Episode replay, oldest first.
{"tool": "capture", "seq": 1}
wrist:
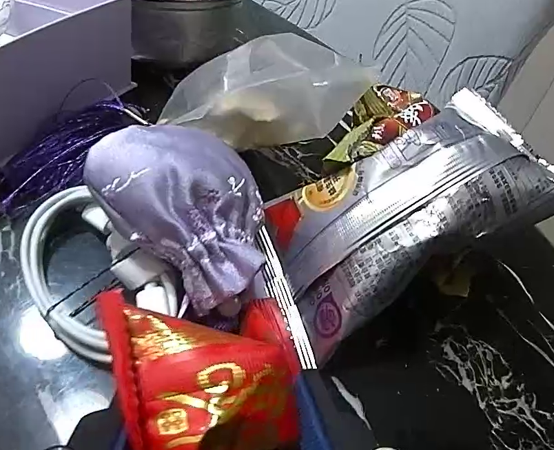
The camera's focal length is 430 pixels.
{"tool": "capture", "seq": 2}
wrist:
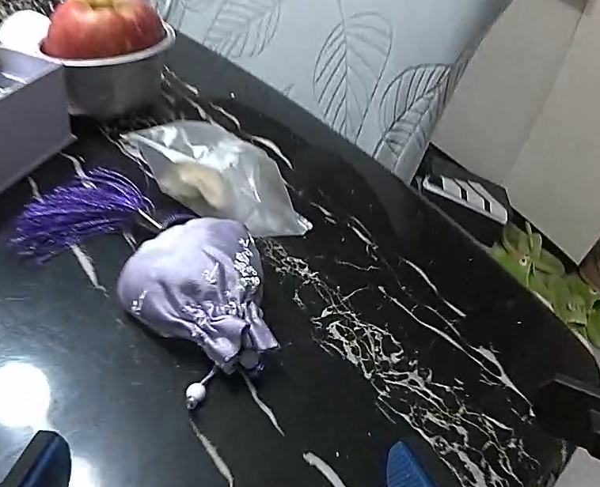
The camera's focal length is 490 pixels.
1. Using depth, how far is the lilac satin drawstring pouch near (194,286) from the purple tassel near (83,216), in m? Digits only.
0.097
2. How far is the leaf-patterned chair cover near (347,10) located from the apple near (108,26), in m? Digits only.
0.279
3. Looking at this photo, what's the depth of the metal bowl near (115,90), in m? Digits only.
0.288
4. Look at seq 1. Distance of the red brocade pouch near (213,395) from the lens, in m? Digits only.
0.086
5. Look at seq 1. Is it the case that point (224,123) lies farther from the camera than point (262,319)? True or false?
true
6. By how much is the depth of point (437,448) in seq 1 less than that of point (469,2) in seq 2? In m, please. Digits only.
0.256
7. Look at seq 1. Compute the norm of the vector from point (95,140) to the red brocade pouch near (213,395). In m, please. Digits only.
0.138
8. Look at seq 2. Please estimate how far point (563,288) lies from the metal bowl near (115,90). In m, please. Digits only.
1.486
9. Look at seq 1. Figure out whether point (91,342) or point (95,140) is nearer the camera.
point (91,342)
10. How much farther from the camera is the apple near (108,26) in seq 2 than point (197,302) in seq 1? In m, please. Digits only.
0.139
